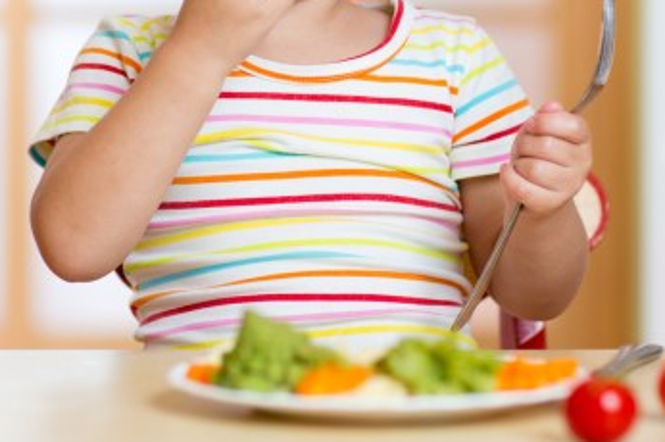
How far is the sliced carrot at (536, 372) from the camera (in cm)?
151.9
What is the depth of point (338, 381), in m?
1.48
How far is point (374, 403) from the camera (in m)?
1.47
